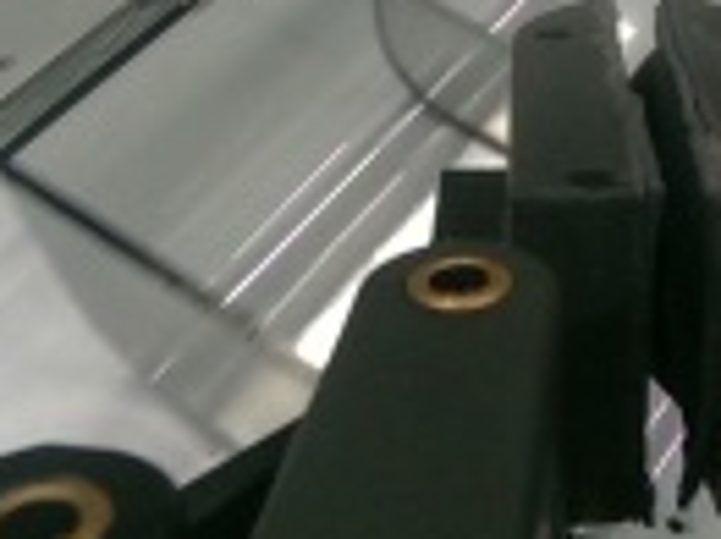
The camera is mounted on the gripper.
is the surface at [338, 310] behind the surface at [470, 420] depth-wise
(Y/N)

Y

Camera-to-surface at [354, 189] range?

Roughly 0.19 m from the viewpoint.

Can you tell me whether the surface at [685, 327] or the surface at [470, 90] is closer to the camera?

The surface at [685, 327] is nearer the lens.

